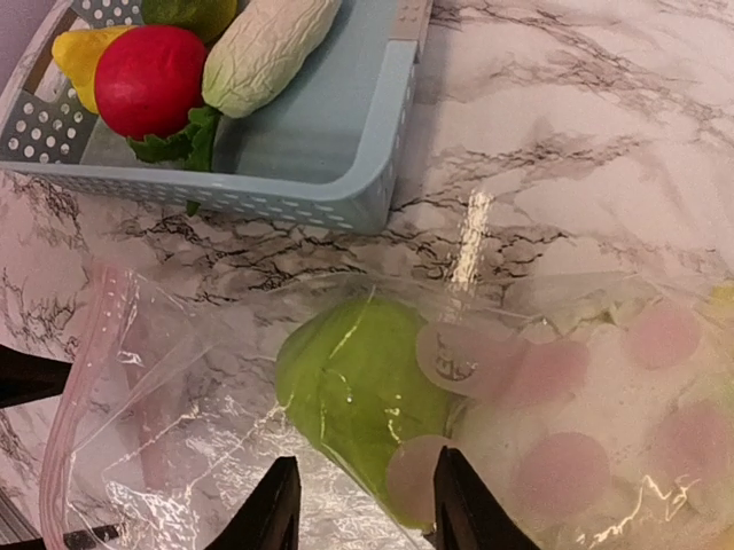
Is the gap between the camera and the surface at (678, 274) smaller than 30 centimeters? yes
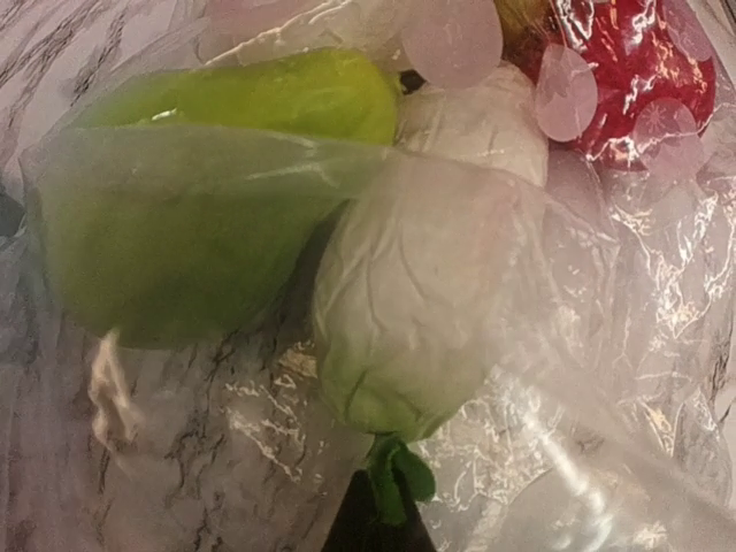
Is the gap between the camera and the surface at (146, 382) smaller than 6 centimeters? no
